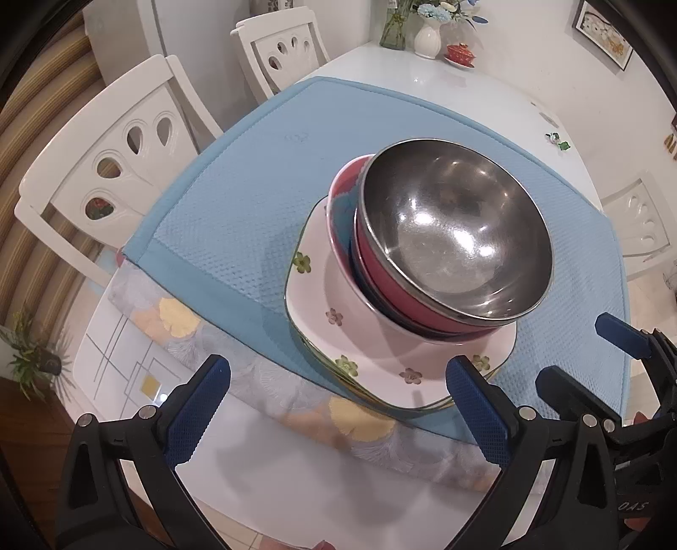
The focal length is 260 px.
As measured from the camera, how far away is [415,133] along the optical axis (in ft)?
1.067

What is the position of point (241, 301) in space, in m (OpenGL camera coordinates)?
(-0.083, -0.014, -0.217)

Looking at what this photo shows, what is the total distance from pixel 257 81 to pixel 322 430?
0.601m

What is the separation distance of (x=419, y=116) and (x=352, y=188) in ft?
1.034

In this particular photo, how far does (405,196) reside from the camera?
0.484ft

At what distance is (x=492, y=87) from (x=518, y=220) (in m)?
0.782

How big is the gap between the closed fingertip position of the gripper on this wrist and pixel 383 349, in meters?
0.064

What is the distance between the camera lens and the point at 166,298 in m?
0.218

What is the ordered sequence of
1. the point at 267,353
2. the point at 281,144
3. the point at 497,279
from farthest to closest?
the point at 281,144, the point at 267,353, the point at 497,279

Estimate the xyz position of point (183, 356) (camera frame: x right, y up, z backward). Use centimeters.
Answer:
(-14.1, -6.5, -20.3)

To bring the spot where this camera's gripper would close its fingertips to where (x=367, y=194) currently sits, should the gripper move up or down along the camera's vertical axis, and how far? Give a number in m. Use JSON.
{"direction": "up", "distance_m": 0.079}

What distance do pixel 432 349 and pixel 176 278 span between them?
0.240 m

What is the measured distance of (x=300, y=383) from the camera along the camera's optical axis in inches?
7.69

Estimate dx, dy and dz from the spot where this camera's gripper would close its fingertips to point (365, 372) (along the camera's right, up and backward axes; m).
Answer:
(0.019, -0.021, -0.029)

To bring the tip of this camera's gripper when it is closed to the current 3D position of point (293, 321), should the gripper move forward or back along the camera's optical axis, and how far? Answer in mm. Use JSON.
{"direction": "forward", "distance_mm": 34}

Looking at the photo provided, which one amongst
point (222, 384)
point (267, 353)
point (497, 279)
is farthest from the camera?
point (267, 353)

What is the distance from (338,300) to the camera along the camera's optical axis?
0.198 metres

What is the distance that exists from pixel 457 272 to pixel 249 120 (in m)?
0.371

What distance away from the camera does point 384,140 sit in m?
0.314

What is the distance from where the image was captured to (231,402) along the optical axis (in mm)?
190

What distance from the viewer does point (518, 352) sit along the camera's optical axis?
7.99 inches

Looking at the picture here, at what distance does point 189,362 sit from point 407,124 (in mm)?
420

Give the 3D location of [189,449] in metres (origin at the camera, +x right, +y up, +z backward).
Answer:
(-0.051, -0.057, -0.066)

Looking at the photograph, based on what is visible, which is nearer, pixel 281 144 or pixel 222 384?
pixel 222 384

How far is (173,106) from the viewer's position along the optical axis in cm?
30.0

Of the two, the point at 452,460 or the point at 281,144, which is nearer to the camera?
the point at 452,460
